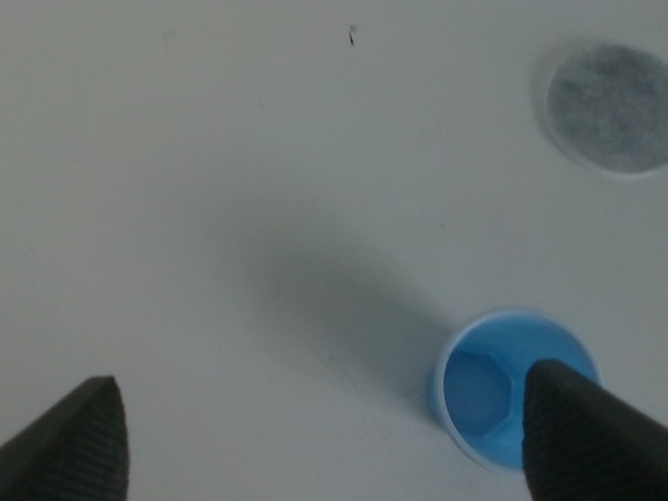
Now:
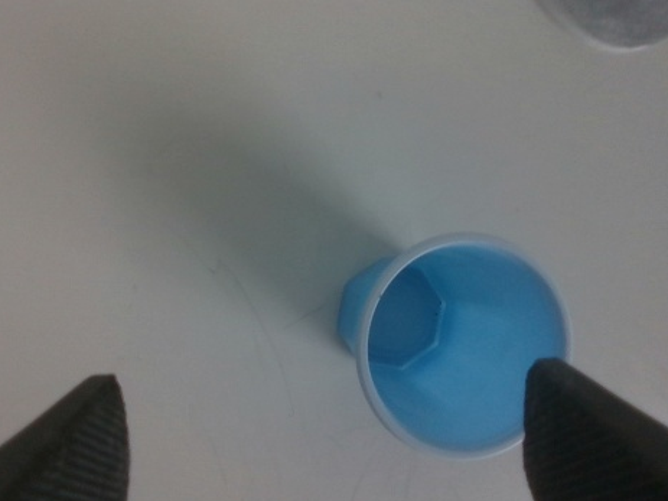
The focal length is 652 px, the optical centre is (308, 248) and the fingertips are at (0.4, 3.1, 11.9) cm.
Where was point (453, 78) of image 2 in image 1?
[499, 209]
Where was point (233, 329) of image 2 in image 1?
[344, 408]
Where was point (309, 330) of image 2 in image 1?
[405, 406]
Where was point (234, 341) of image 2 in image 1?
[346, 417]
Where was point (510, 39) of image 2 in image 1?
[539, 177]
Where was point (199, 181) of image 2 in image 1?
[313, 298]
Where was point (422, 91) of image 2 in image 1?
[475, 220]
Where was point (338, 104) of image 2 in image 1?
[412, 235]
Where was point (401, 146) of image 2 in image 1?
[464, 261]
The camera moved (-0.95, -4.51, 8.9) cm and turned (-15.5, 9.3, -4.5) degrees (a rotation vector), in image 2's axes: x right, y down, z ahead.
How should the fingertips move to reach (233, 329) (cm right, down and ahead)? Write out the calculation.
In image 1: (344, 408)
Lens distortion: small
Corrected for the turn = (344, 408) rotated by (15.5, -9.3, 4.5) degrees = (232, 227)
Disparity in y = 227 − 329 = -102 px
Pixels from centre = 227 − 248 = -21 px
Depth = (focal length × move down − pixels from centre × move ahead) ÷ disparity = (652 × (-4.51) − (-21) × 8.9) ÷ (-102) = (-2940.52 − (-186.9)) ÷ (-102) = -2753.62 ÷ (-102) = 27.0 cm
Right of the camera = (x − centre x) × depth ÷ focal length = (233 − 308) × 27.0 ÷ 652 = -3.1 cm
Down from the camera = (y − centre y) × depth ÷ focal length = (329 − 248) × 27.0 ÷ 652 = 3.4 cm
From the fingertips = (right, down, depth) − fingertips = (-3.1, 3.4, 27.0) − (0.4, 3.1, 11.9) = (-3.5, 0.3, 15.1) cm
Between the fingers? no
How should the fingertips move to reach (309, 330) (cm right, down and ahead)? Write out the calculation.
In image 1: (405, 406)
Lens distortion: small
Corrected for the turn = (405, 406) rotated by (15.5, -9.3, 4.5) degrees = (291, 229)
Disparity in y = 229 − 330 = -101 px
Pixels from centre = 229 − 248 = -19 px
Depth = (focal length × move down − pixels from centre × move ahead) ÷ disparity = (652 × (-4.51) − (-19) × 8.9) ÷ (-101) = (-2940.52 − (-169.1)) ÷ (-101) = -2771.42 ÷ (-101) = 27.4 cm
Right of the camera = (x − centre x) × depth ÷ focal length = (309 − 308) × 27.4 ÷ 652 = 0.0 cm
Down from the camera = (y − centre y) × depth ÷ focal length = (330 − 248) × 27.4 ÷ 652 = 3.4 cm
From the fingertips = (right, down, depth) − fingertips = (0.0, 3.4, 27.4) − (0.4, 3.1, 11.9) = (-0.4, 0.3, 15.5) cm
Between the fingers? no
